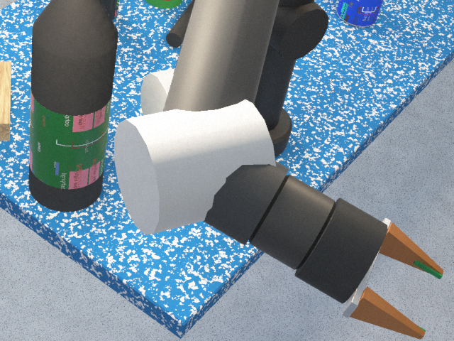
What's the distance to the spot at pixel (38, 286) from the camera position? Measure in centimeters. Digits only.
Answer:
193.1
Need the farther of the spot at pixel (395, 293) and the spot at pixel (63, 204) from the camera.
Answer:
spot at pixel (395, 293)
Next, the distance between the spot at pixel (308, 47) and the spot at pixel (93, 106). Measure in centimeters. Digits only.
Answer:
27.8
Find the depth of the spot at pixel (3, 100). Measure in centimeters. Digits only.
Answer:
114.7
